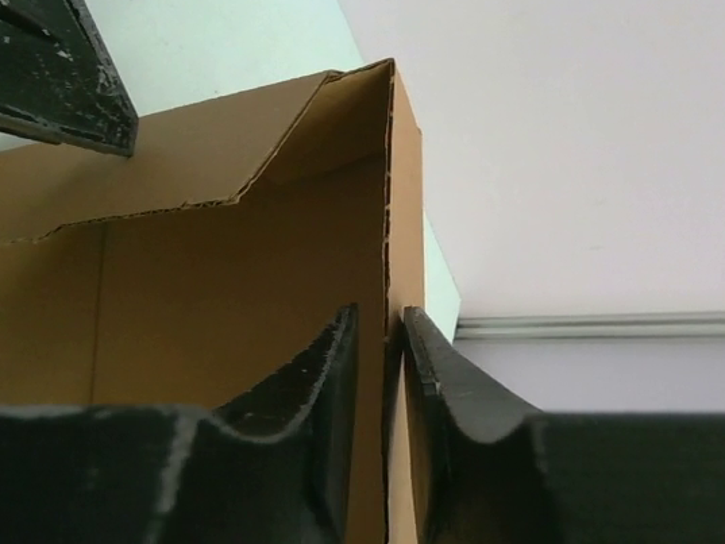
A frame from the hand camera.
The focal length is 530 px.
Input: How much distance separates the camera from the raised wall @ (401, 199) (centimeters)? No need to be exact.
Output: ~15 centimeters
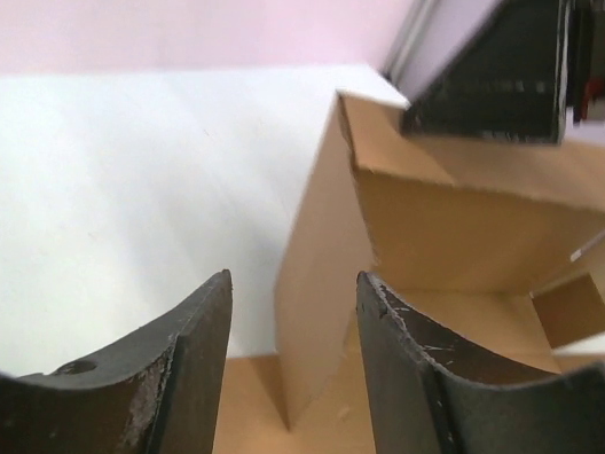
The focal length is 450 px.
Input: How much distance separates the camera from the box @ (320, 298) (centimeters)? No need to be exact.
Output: ~24 centimeters
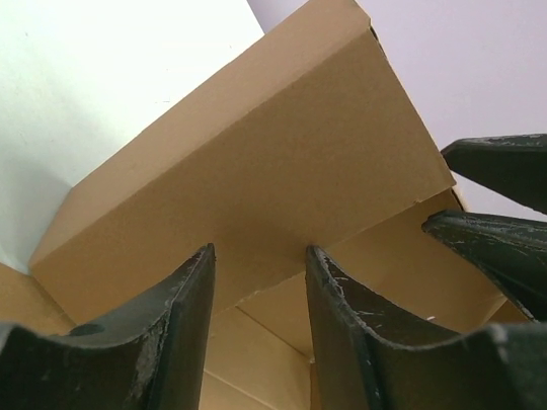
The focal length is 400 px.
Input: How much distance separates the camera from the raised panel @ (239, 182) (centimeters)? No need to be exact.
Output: ~15 centimeters
